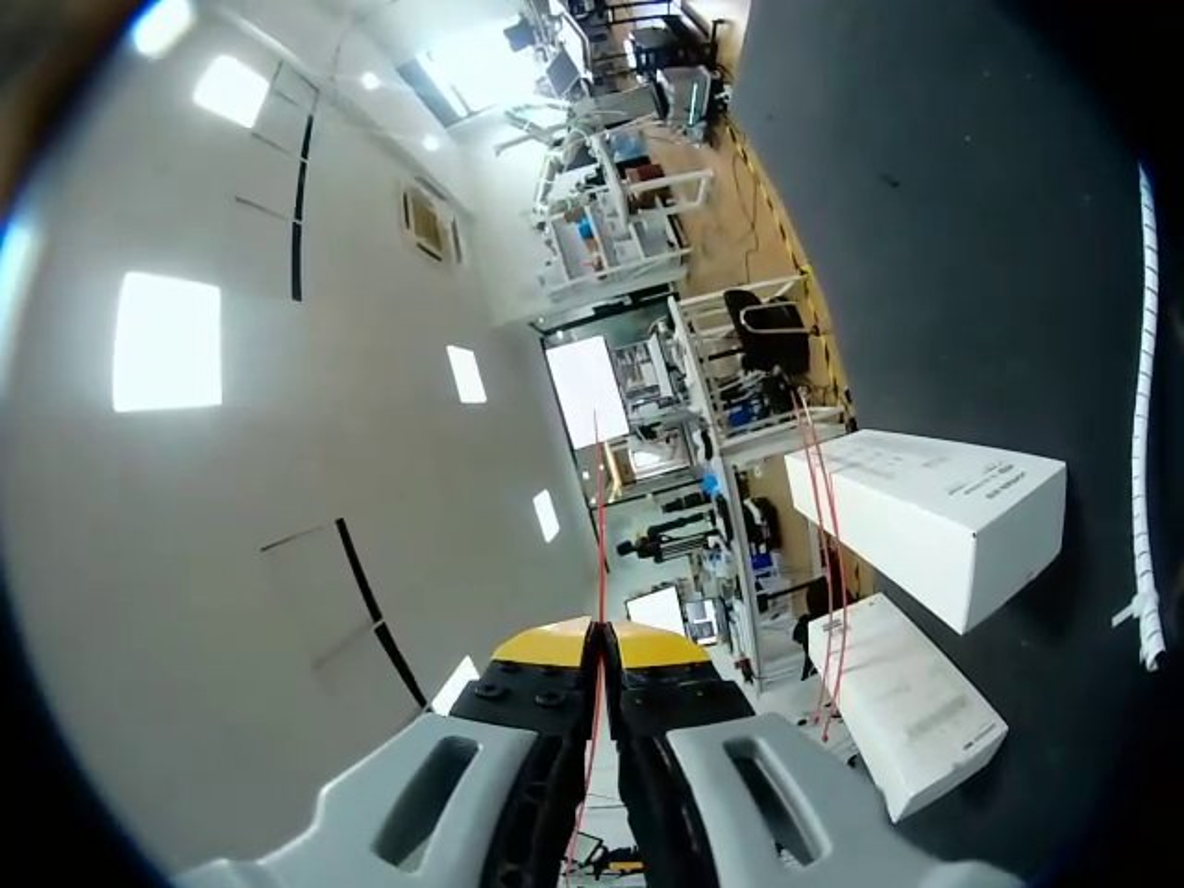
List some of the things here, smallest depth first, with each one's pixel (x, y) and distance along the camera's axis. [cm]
black office chair: [774, 335]; 117.2 cm
white metal workbench: [735, 450]; 184.3 cm
computer monitor: [703, 622]; 239.5 cm
computer monitor: [659, 609]; 239.5 cm

